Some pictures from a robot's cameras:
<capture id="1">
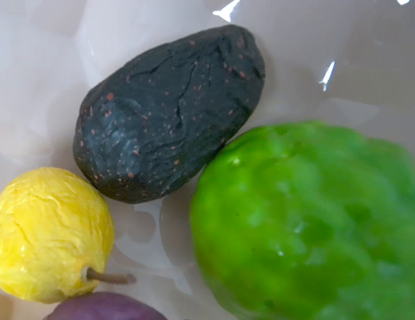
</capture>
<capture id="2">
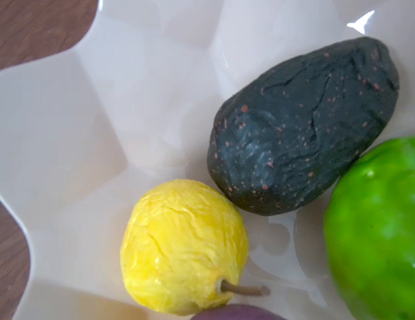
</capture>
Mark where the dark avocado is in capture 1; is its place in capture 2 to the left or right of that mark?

Right

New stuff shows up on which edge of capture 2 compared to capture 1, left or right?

Left

